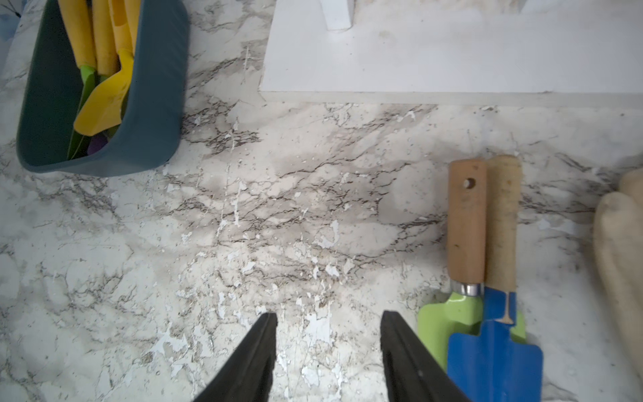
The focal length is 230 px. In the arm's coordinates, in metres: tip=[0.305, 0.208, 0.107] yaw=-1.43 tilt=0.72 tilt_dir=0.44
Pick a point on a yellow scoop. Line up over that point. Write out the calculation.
Yellow scoop: at (99, 116)
Where the gripper would land: (353, 291)
Error right in the picture ≈ -0.267 m
Error up in the picture ≈ 0.161 m
Picture right, in the arm's axes = (cos(yaw), sin(yaw)) = (cos(-1.43), sin(-1.43)) = (0.140, -0.990)
Picture up, in the arm's axes = (-sin(yaw), cos(yaw)) = (0.990, 0.140)
Move = error right · picture right + error up · picture up = -0.267 · (0.140, -0.990) + 0.161 · (0.990, 0.140) = (0.122, 0.287) m
Goal = tip + move = (0.305, 0.208) + (0.122, 0.287) = (0.427, 0.495) m
Length of the move = √(0.122² + 0.287²) = 0.312 m
Lined up already (within 0.02 m)? 0.312 ≥ 0.02, so no
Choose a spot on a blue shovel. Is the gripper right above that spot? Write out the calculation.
Blue shovel: at (494, 367)
Where the gripper would land: (353, 291)
Error right in the picture ≈ 0.094 m
Error up in the picture ≈ -0.039 m
Picture right, in the arm's axes = (cos(yaw), sin(yaw)) = (cos(-1.43), sin(-1.43)) = (0.140, -0.990)
Picture up, in the arm's axes = (-sin(yaw), cos(yaw)) = (0.990, 0.140)
Move = error right · picture right + error up · picture up = 0.094 · (0.140, -0.990) + (-0.039) · (0.990, 0.140) = (-0.025, -0.099) m
Goal = tip + move = (0.305, 0.208) + (-0.025, -0.099) = (0.280, 0.109) m
Length of the move = √((-0.025)² + (-0.099)²) = 0.102 m
Lined up (within 0.02 m)? 0.102 ≥ 0.02, so no
